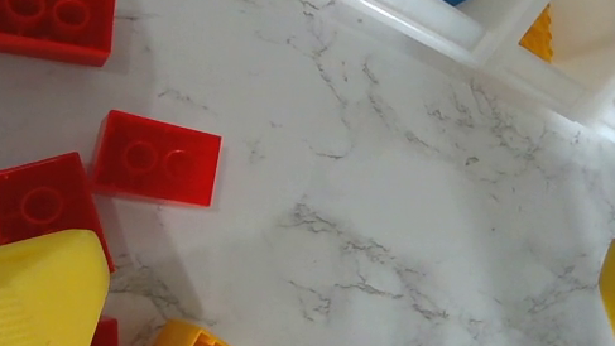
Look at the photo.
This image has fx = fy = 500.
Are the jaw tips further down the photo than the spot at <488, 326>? no
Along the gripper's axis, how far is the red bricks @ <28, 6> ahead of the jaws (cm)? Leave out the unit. 11.5
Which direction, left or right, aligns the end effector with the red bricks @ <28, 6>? left
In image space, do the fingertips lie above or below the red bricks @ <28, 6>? below
